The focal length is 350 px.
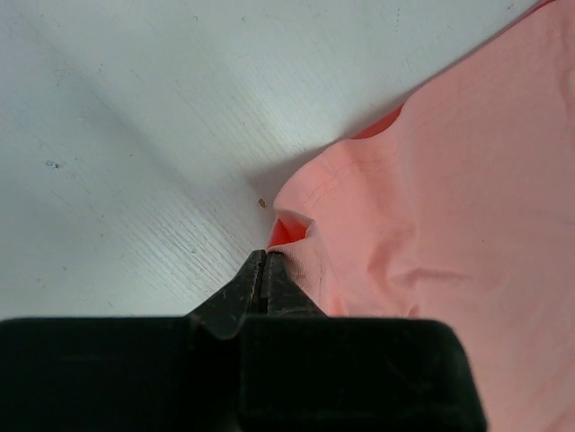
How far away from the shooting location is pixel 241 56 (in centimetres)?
19.8

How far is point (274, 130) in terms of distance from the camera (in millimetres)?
217

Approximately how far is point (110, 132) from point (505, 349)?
0.403 m

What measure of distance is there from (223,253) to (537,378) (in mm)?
390

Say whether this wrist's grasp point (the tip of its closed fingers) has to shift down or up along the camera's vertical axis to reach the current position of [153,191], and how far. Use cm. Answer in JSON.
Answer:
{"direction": "up", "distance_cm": 3.4}

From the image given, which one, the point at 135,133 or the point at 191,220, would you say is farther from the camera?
the point at 191,220

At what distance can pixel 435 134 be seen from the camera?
0.249 m

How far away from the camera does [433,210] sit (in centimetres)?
27.1

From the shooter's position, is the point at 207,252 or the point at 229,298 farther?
the point at 207,252

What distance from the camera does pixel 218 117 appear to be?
0.675ft

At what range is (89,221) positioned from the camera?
20.6cm

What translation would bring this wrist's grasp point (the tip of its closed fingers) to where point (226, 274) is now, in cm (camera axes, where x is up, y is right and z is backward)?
(-2.1, -3.2, -9.3)

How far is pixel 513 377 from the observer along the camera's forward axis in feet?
1.228

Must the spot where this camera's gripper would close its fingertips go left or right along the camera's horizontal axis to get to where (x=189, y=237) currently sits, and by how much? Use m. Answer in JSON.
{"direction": "left", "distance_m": 0.053}

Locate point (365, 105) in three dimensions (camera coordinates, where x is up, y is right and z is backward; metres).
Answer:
(0.073, 0.055, -0.228)

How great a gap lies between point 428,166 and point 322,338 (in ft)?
0.825

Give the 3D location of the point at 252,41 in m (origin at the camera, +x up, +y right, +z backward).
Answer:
(0.100, -0.016, -0.197)

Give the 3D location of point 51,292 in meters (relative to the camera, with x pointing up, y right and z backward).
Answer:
(-0.044, -0.140, -0.213)

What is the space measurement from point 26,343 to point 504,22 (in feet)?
0.997

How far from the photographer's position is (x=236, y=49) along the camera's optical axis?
196 millimetres

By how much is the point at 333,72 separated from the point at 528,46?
14.9 cm

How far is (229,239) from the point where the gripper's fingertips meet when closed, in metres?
0.089

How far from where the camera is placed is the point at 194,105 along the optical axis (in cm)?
20.0

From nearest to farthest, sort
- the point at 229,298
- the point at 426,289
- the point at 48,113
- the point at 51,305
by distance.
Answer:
the point at 229,298, the point at 48,113, the point at 51,305, the point at 426,289

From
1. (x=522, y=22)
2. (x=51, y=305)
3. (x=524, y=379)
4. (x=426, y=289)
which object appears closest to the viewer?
(x=51, y=305)

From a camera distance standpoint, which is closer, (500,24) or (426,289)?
(500,24)

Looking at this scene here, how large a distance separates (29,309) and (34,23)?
15.9cm
